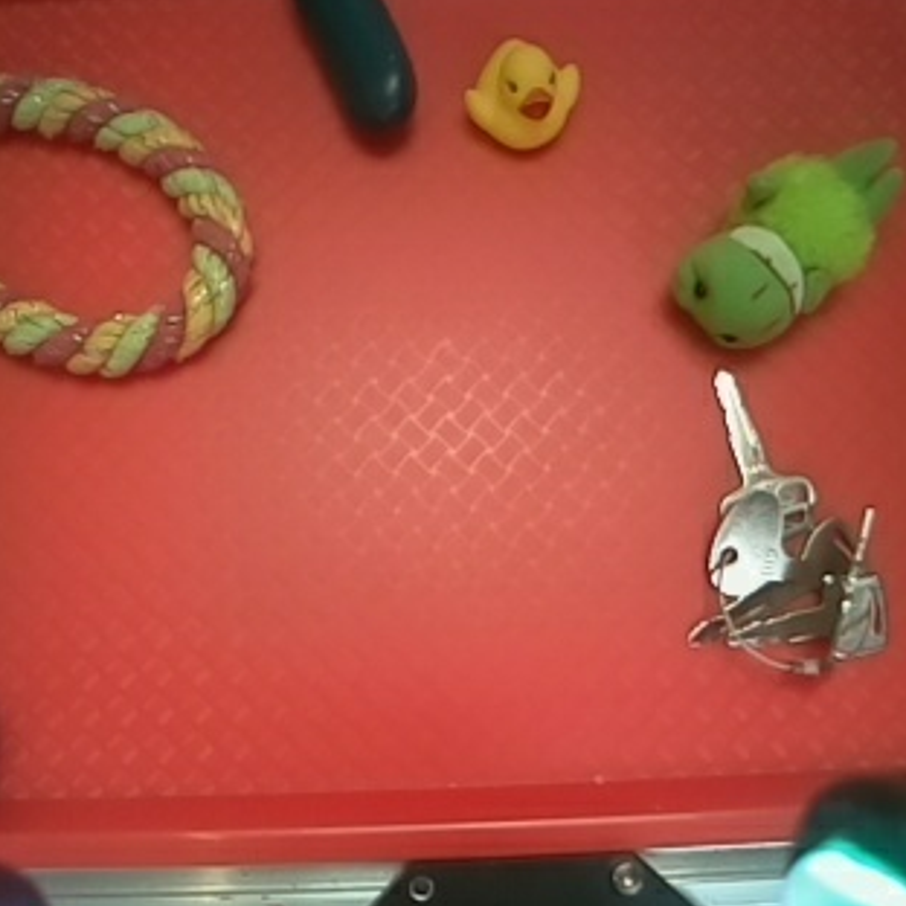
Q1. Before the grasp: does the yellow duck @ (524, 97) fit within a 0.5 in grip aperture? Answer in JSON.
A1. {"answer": false}

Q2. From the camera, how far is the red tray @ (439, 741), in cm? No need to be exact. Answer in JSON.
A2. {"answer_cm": 30}

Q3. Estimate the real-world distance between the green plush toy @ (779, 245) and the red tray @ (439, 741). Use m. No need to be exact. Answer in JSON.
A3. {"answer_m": 0.18}

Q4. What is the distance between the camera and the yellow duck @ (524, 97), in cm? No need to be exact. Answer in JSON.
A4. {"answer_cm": 29}

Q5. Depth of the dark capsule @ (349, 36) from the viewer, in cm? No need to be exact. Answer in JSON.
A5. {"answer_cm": 29}

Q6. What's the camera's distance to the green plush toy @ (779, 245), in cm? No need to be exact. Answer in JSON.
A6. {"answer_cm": 27}

